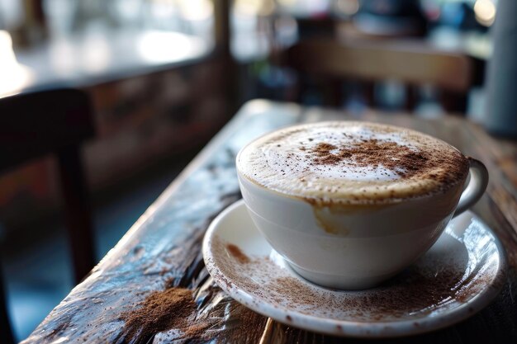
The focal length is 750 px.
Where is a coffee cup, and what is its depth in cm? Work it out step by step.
Location: (355, 198)
Edges: (244, 198), (481, 193)
Apparent size = √((481 - 244)² + (198 - 193)²) = 237 px
Physical size ≈ 11.9 cm
Depth = focal length × physical size / apparent size = 750 × 11.9 / 237 = 37.7 cm
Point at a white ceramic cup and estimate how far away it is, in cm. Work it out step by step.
Location: (356, 229)
Edges: (264, 237), (477, 200)
Apparent size = √((477 - 264)² + (237 - 200)²) = 216 px
Physical size ≈ 10.7 cm
Depth = focal length × physical size / apparent size = 750 × 10.7 / 216 = 37.2 cm
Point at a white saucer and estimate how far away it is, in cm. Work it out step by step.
Location: (369, 309)
Edges: (208, 270), (500, 287)
Apparent size = √((500 - 208)² + (287 - 270)²) = 292 px
Physical size ≈ 15.1 cm
Depth = focal length × physical size / apparent size = 750 × 15.1 / 292 = 38.8 cm
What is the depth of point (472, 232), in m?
0.43
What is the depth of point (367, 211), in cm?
35.1
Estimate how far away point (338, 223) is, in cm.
35.6
